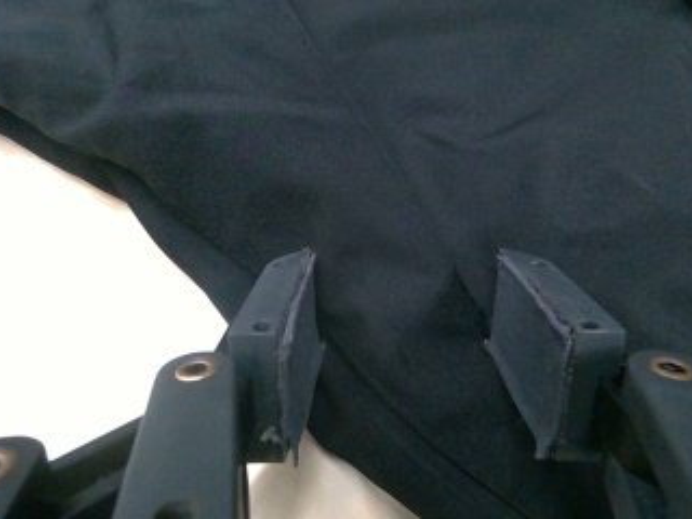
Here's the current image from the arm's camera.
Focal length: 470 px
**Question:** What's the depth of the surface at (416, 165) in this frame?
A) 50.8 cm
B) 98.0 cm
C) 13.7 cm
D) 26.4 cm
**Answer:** C

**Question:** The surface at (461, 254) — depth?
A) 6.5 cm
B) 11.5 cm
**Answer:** B

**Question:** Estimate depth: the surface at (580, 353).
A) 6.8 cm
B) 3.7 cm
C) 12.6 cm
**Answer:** A

